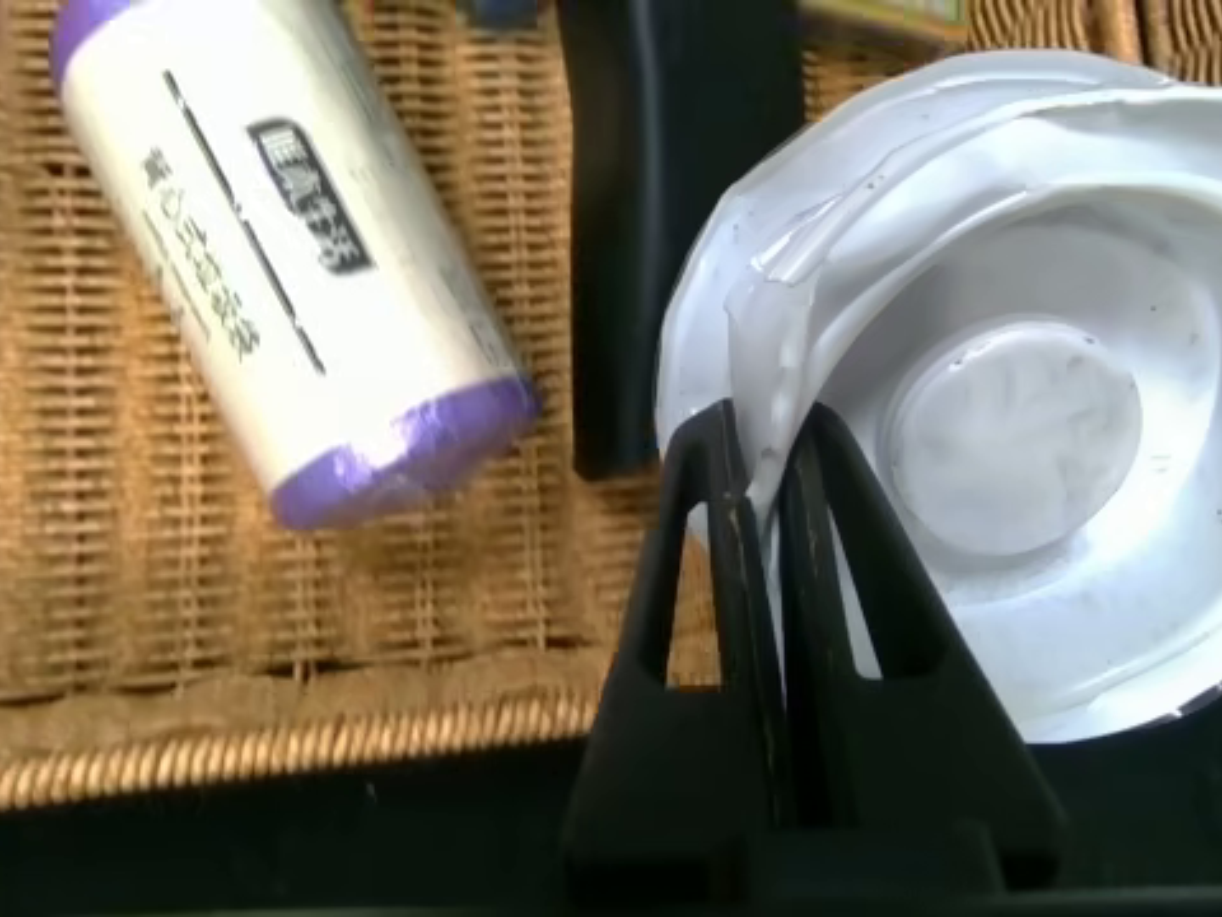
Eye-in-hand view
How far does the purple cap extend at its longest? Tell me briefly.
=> The length of the purple cap is about 6cm.
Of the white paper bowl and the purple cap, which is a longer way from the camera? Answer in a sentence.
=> In terms of distance to the camera, between the white paper bowl and the purple cap the larger belongs to the purple cap.
